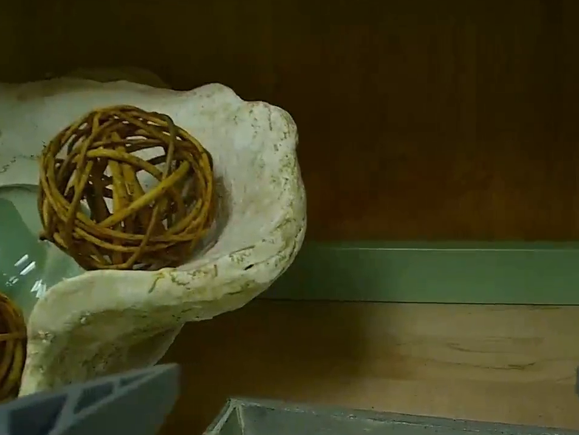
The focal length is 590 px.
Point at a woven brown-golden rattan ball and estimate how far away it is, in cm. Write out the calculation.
Location: (126, 201)
Edge pixels: (40, 186), (216, 188)
Size in pixels = √((216 - 40)² + (188 - 186)²) = 176 px
Physical size ≈ 7.3 cm
Distance = focal length · physical size / size in pixels = 590 · 7.3 / 176 = 24.5 cm
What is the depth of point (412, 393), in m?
0.398
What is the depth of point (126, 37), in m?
0.488
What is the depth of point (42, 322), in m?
0.209
